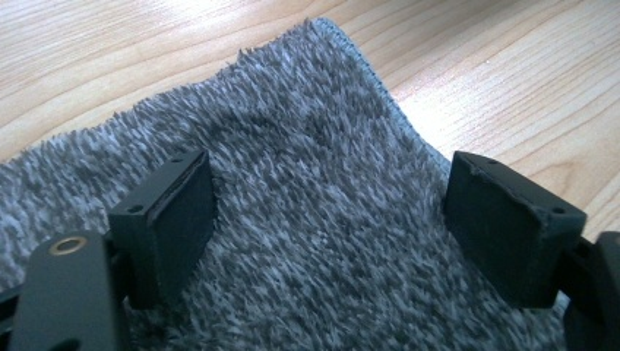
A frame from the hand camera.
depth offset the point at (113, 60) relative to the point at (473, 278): 5.0 centimeters
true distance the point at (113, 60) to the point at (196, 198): 9.3 centimeters
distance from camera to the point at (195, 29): 14.2 centimeters
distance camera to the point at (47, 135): 11.7 centimeters
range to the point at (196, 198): 8.1 centimeters
